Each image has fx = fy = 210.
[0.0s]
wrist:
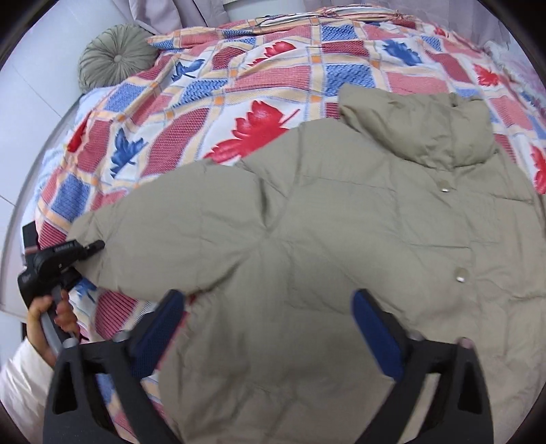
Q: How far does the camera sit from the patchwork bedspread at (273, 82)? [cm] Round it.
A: 30 centimeters.
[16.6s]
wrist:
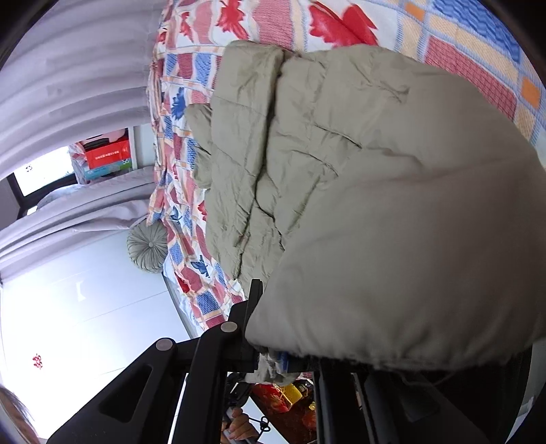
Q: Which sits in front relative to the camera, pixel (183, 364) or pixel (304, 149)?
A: Pixel (183, 364).
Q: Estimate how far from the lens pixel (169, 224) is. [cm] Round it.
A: 99 centimeters.
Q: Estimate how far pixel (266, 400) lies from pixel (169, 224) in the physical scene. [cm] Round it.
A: 122 centimeters.
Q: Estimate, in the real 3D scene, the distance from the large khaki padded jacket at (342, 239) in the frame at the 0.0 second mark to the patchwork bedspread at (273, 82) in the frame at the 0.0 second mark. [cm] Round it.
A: 30 centimeters.
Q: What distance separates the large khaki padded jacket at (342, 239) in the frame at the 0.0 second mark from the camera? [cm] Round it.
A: 18 centimeters.
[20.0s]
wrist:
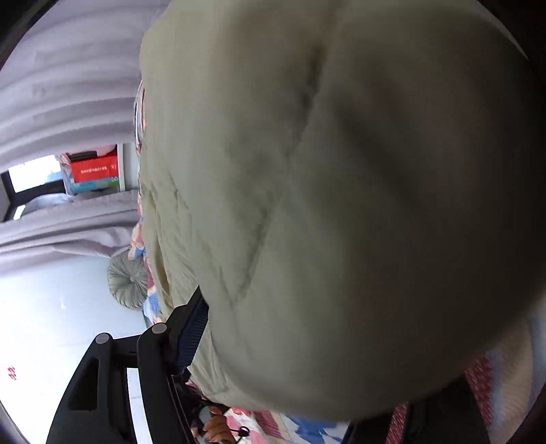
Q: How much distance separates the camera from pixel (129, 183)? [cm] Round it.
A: 106 centimeters.
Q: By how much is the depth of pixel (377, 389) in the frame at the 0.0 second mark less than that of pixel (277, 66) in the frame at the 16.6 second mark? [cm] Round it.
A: 8 centimeters.
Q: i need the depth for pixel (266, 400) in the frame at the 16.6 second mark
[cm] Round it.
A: 104 centimeters.
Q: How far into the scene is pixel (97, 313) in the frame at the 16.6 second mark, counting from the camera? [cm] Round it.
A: 95 centimeters.
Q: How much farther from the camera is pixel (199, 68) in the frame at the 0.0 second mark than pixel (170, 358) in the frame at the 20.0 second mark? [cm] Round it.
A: 33 centimeters.
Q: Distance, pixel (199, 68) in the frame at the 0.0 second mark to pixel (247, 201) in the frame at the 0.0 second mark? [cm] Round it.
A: 46 centimeters.
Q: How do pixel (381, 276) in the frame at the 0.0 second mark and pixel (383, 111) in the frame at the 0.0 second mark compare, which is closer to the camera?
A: Pixel (381, 276) in the frame at the 0.0 second mark.
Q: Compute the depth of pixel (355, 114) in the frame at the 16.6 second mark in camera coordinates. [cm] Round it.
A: 15 centimeters.
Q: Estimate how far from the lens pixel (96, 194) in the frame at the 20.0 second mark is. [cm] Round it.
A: 109 centimeters.
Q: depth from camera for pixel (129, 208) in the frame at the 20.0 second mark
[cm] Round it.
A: 105 centimeters.
